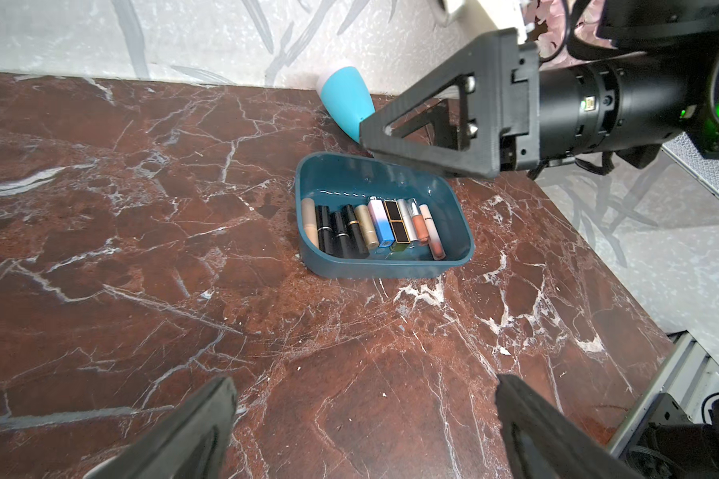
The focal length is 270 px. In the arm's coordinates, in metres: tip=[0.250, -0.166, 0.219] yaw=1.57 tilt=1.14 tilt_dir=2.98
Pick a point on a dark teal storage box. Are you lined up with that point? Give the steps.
Dark teal storage box: at (339, 179)
Where the gripper would land if lowered straight down: (290, 430)
Gap right in the image: about 0.024 m
Gap up in the image: about 0.296 m
Image right, in the arm's axes = (cos(yaw), sin(yaw)) = (cos(1.57), sin(1.57)) = (0.001, 1.000)
Image up, in the arm's axes = (-sin(yaw), cos(yaw)) = (-1.000, 0.001)
Move = gap right * image right + gap up * image up = 0.024 * (0.001, 1.000) + 0.296 * (-1.000, 0.001) = (-0.296, 0.024) m
Target = tip + move = (0.250, -0.166) + (-0.296, 0.024) = (-0.046, -0.142) m
Distance to move = sqrt((-0.296)^2 + 0.024^2) = 0.297 m
Lined up (within 0.02 m)? 0.297 >= 0.02, so no
